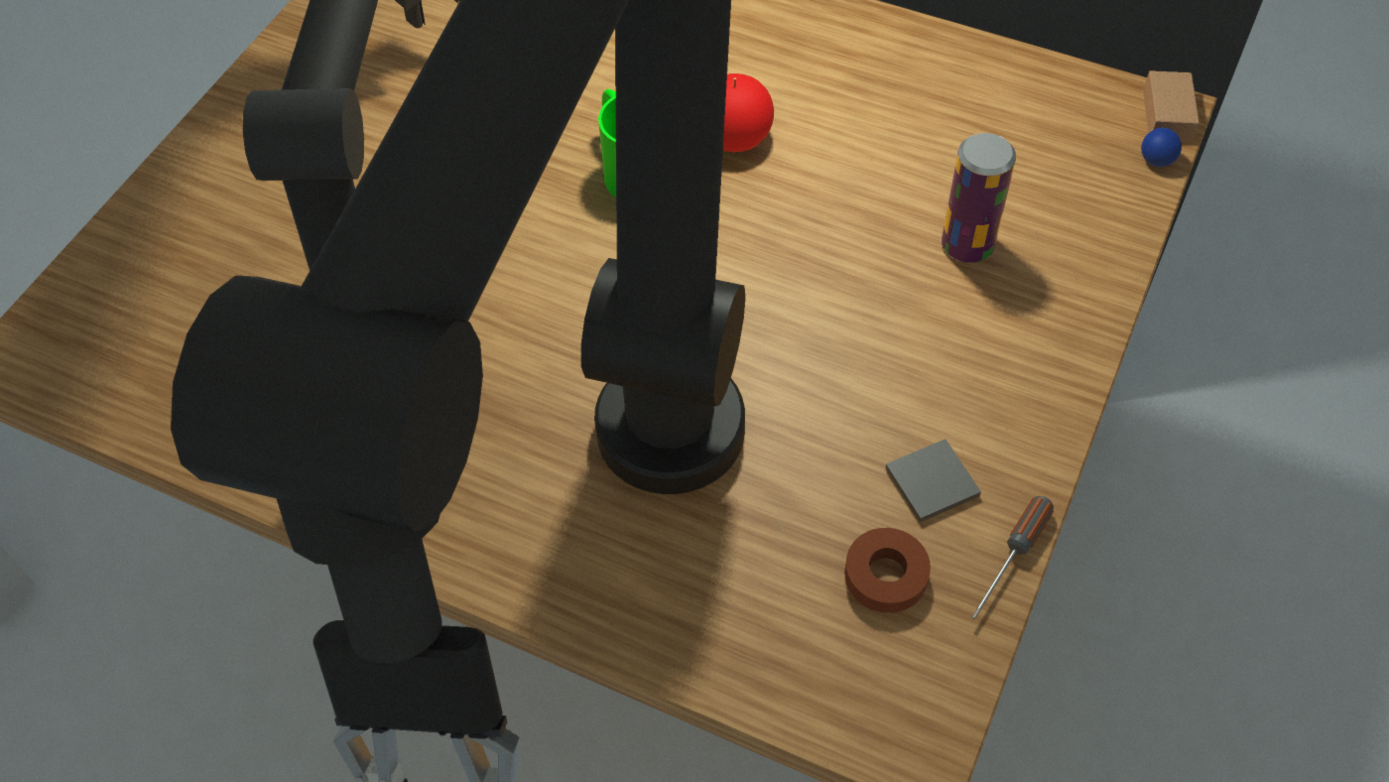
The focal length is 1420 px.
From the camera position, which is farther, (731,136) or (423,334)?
(731,136)

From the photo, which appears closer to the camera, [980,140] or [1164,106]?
[980,140]

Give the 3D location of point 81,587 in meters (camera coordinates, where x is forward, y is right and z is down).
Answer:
(2.119, -0.912, 0.293)

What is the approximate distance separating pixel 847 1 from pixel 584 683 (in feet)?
3.285

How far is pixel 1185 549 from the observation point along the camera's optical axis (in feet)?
6.955

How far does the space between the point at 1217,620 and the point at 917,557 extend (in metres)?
1.039

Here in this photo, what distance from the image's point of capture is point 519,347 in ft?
4.459

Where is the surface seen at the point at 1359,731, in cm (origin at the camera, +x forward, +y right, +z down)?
(195.7, 91.5, 46.9)

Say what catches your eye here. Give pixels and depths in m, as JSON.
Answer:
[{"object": "screwdriver", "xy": [1024, 535], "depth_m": 1.213}, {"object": "ball", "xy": [1161, 147], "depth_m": 1.443}]

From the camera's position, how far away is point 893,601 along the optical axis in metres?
1.181

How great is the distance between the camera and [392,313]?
0.664 metres

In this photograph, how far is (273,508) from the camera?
1.265 metres

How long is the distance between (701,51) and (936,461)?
1.578 feet

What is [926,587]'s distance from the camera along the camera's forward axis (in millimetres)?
1204

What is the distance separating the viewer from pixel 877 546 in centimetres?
121.1

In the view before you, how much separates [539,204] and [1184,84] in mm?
688

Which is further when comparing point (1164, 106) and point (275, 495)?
point (1164, 106)

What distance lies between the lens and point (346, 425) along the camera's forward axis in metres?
0.632
